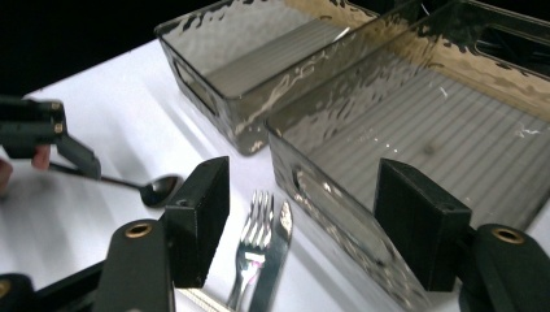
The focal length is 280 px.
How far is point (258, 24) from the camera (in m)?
0.373
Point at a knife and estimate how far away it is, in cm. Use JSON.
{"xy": [275, 256], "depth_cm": 21.2}
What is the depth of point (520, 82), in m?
0.280
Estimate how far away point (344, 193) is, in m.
0.158
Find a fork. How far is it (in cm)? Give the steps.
Location: (254, 239)
Edges: (237, 247), (263, 254)
Apparent span = sqrt((263 - 237)^2 + (254 - 247)^2) = 27 px
True span ≈ 2.2 cm
Depth = focal length * true span / apparent span = 280 * 2.2 / 27 = 22.8 cm
